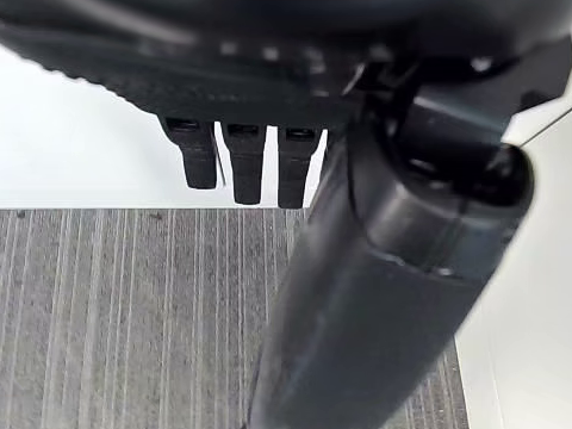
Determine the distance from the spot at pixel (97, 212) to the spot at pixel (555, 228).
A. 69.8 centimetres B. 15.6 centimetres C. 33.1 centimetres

A.

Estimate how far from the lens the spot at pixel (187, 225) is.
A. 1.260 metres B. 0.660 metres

B.

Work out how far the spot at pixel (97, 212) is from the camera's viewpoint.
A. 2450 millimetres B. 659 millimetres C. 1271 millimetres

B.

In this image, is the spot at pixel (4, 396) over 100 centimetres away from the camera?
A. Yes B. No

B.

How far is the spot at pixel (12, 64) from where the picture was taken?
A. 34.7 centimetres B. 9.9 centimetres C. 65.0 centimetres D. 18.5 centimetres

A.

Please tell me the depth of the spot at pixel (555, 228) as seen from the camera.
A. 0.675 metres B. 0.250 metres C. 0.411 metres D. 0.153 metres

C.

